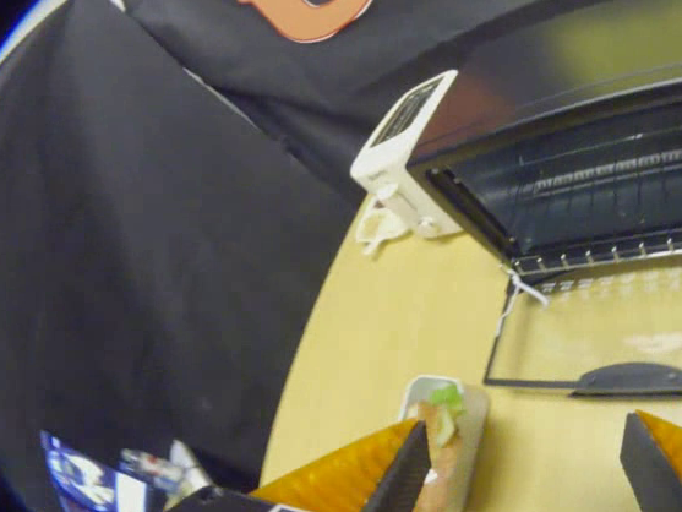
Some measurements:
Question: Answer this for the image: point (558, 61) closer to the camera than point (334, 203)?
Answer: yes

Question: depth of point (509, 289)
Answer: That's 32.9 cm.

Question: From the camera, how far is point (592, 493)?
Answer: Around 18.6 cm.

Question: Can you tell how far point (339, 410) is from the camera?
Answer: The depth is 46.2 cm.

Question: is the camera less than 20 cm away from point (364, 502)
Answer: yes

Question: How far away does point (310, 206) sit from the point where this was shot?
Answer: Roughly 104.0 cm.

